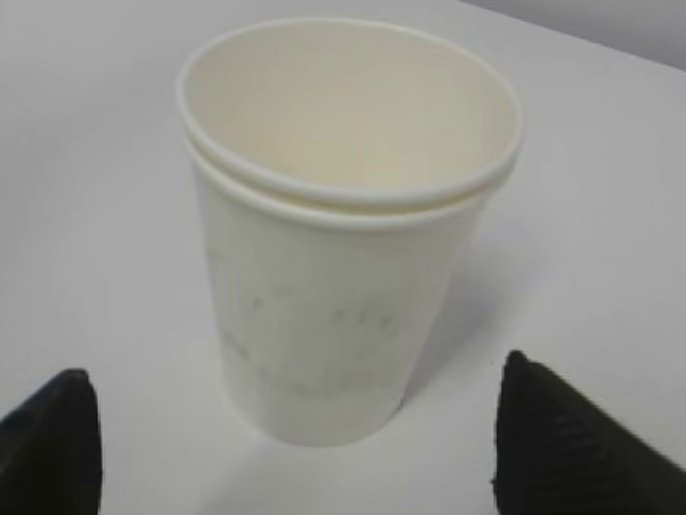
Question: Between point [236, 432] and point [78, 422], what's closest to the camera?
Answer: point [78, 422]

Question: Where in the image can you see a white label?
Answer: no white label in view

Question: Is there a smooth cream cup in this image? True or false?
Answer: true

